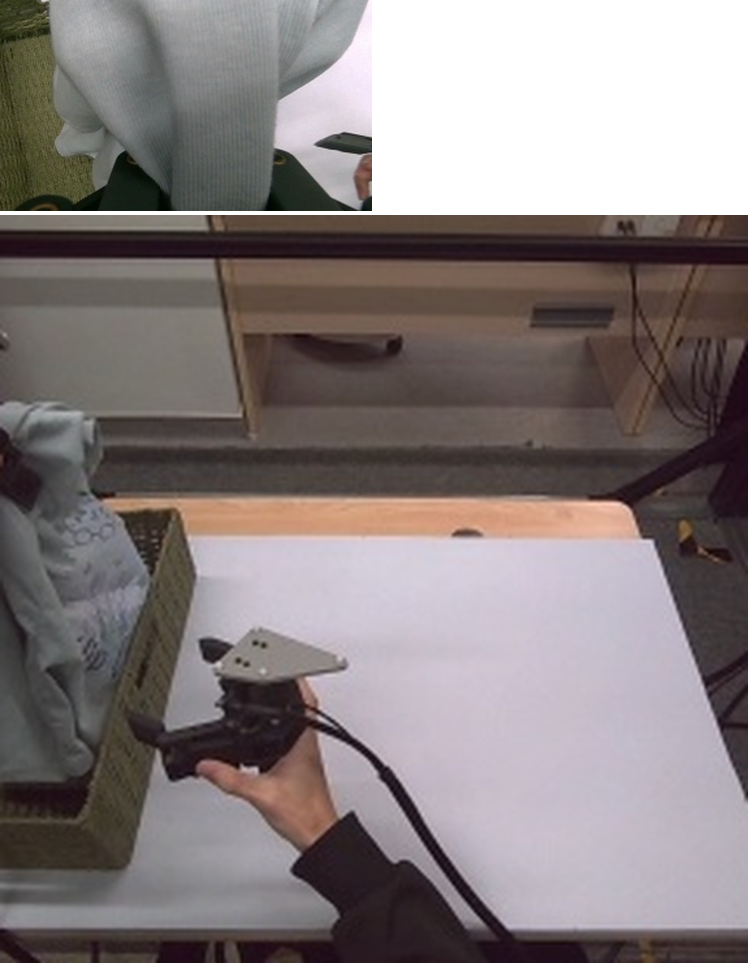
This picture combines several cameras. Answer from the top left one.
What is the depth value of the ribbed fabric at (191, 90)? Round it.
~6 cm

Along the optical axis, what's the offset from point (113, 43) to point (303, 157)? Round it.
~37 cm

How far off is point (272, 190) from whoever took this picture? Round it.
~7 cm

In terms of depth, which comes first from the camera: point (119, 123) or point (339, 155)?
point (119, 123)

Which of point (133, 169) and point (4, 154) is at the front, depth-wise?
point (133, 169)

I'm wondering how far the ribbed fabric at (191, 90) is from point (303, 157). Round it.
~42 cm

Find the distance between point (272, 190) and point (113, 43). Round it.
~5 cm

